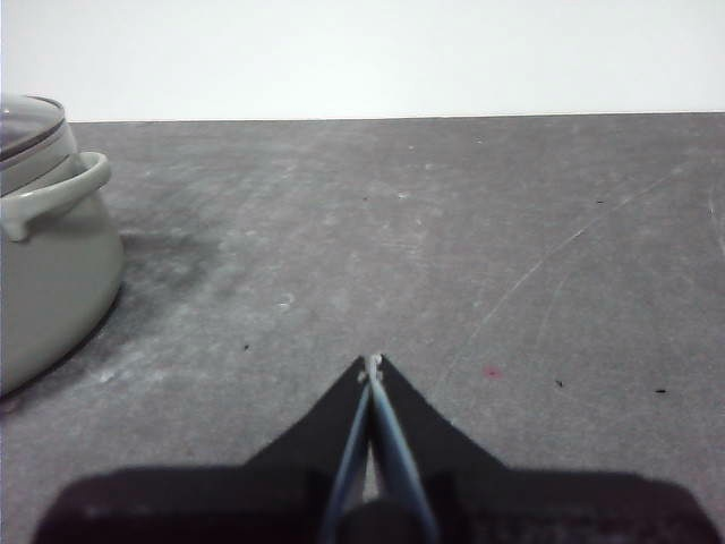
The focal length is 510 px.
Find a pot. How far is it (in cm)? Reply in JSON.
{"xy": [52, 261], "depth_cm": 30.1}
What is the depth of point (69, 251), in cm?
31.2
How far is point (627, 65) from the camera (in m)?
0.667
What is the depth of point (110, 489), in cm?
5.4
